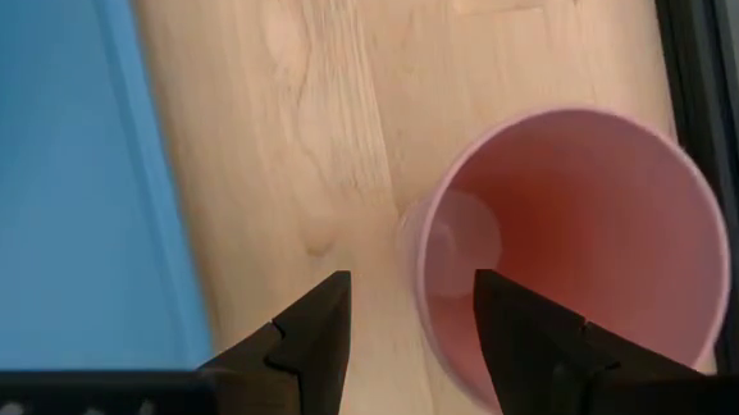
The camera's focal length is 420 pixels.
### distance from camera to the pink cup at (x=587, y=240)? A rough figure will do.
6 in

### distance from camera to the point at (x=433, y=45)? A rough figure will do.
8 in

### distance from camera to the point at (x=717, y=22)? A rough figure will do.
9 in

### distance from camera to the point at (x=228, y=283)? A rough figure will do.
8 in

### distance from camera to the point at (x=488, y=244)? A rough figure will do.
8 in

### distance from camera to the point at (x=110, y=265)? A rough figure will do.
7 in

